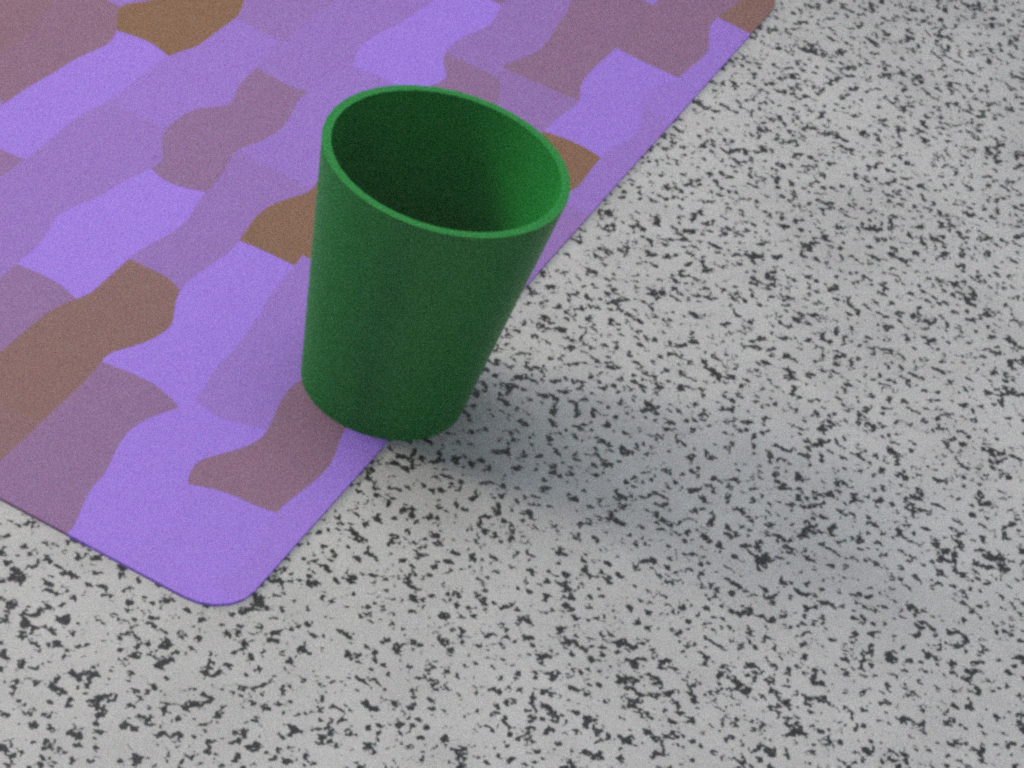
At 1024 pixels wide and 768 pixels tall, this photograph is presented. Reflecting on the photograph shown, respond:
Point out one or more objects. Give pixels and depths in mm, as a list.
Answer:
- cup [407, 277]: 825 mm

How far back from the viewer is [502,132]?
34.38 inches

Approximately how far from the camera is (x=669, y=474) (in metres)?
0.904

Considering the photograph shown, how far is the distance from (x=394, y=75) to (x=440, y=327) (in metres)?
0.236

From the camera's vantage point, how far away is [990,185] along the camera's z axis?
1.102 metres

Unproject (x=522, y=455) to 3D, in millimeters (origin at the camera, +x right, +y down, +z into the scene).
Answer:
(4, 24, 892)

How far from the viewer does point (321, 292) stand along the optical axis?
2.803 feet

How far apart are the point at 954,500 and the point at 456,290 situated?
0.214 meters

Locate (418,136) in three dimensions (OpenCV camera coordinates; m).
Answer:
(-0.031, -0.082, 0.878)

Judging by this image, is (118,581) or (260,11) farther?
(260,11)

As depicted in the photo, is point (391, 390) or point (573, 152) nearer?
point (391, 390)

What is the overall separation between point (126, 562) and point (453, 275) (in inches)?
5.29

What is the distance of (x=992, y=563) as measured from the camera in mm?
910

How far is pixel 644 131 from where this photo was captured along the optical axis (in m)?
1.065

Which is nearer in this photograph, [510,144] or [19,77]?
[510,144]

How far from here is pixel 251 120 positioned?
100.2 centimetres

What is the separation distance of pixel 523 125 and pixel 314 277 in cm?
8.5

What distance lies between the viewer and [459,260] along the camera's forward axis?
0.819m
